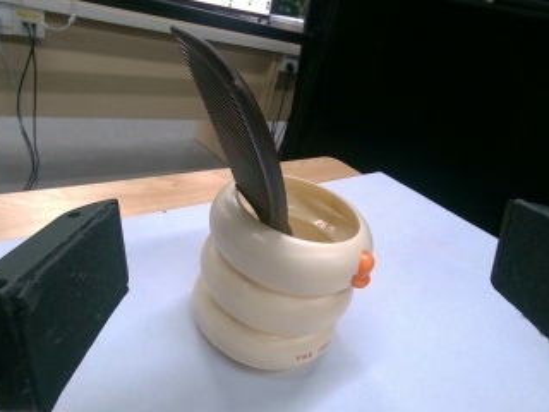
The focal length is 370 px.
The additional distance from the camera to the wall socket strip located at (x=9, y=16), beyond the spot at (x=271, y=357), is 87.7cm.
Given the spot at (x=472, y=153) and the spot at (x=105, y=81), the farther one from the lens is the spot at (x=105, y=81).
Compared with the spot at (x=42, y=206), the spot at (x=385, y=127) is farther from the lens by 101.4cm.
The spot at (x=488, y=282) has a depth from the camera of 40.9cm.
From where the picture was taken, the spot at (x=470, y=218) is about 119.5cm away.
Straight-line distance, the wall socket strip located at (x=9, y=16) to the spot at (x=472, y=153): 147.6cm.
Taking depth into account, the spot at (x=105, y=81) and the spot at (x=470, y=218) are 137.2cm apart.
